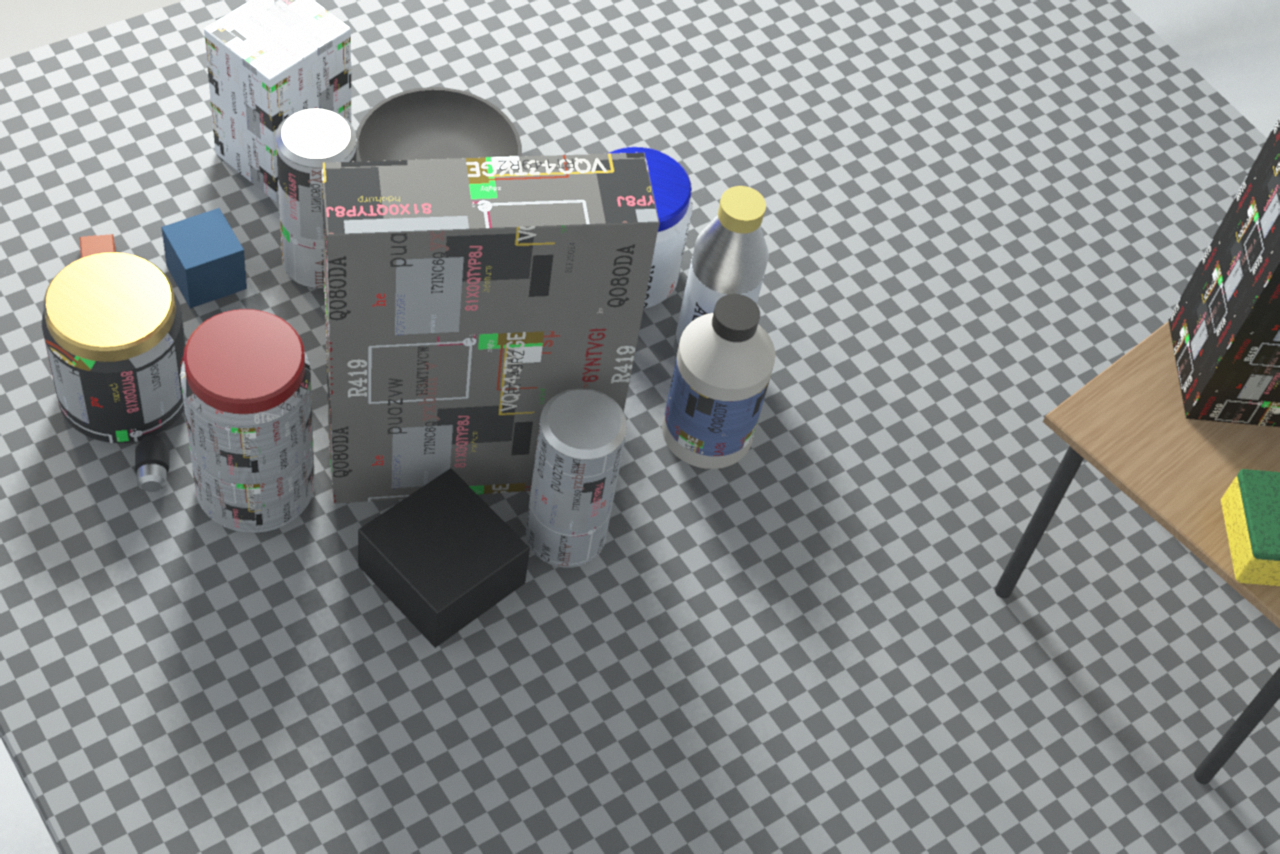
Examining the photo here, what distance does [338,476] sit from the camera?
1.235 meters

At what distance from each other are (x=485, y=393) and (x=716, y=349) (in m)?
0.156

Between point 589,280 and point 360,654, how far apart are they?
28.6cm

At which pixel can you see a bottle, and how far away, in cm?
(719, 385), 123.8 cm

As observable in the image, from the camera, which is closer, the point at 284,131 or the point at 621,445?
the point at 621,445

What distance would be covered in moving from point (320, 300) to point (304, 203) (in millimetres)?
93

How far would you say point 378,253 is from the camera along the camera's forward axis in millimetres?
1061

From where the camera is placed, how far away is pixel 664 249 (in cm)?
133.3

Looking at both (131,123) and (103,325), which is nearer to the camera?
(103,325)

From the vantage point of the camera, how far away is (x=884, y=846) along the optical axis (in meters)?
1.164

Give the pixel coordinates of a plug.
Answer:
[152,463]

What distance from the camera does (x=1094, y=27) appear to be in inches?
64.05

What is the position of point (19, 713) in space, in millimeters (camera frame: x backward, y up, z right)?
(-1149, -173, -374)

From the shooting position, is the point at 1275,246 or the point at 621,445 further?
the point at 621,445

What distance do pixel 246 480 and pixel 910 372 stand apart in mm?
489

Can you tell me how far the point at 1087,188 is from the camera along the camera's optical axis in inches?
59.59

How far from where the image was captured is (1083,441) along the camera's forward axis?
44.01 inches

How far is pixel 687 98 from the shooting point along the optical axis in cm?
152.0

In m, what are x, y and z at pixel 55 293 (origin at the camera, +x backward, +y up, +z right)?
(-1.205, 0.084, -0.370)
